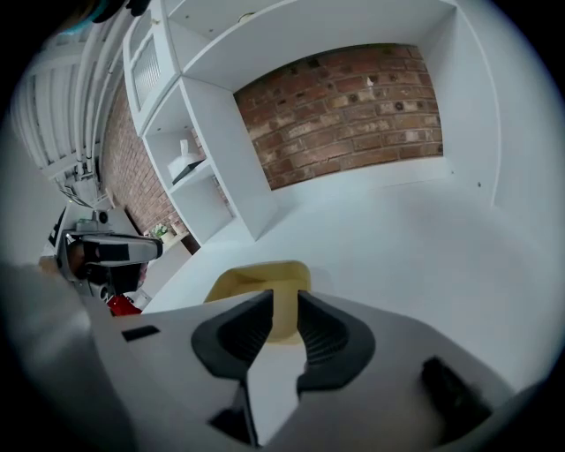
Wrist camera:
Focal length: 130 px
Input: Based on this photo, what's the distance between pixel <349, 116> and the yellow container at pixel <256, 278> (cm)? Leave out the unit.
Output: 59.9
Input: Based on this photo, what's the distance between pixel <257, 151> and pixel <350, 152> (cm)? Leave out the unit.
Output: 39.0
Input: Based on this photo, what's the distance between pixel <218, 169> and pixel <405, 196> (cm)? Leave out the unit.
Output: 52.3
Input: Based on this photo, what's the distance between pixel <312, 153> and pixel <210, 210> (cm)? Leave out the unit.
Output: 49.8
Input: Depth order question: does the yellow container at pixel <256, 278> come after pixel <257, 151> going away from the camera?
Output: no
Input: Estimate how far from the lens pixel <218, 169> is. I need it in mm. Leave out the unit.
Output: 294
